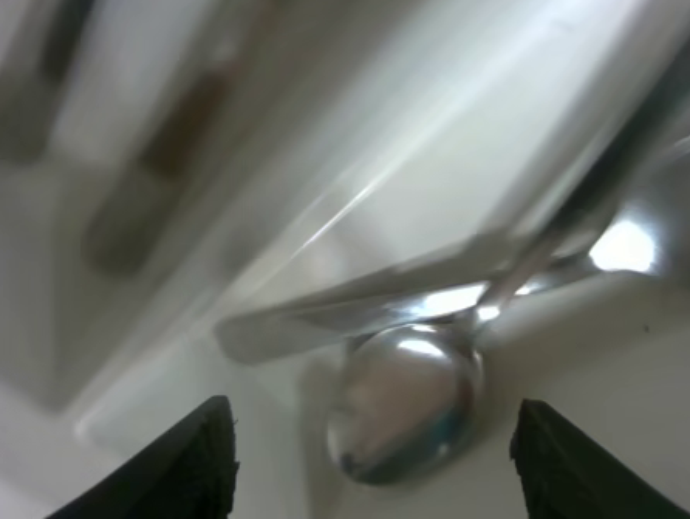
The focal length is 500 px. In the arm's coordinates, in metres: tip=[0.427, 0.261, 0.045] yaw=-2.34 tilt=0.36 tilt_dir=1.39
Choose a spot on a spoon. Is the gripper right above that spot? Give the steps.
Spoon: at (410, 394)
Where the gripper would land: (428, 268)
Gap right in the image ≈ 0.000 m
Gap up in the image ≈ -0.040 m
Image right, in the arm's axes = (cos(yaw), sin(yaw)) = (cos(-2.34), sin(-2.34)) = (-0.696, -0.718)
Image up, in the arm's axes = (-sin(yaw), cos(yaw)) = (0.718, -0.696)
Move = gap right · image right + gap up · image up = 0.000 · (-0.696, -0.718) + (-0.040) · (0.718, -0.696) = (-0.029, 0.028) m
New position = tip + move = (0.427, 0.261) + (-0.029, 0.028) = (0.398, 0.289) m
Length of the move = √((-0.029)² + 0.028²) = 0.040 m
Lined up (within 0.02 m)? 0.040 ≥ 0.02, so no
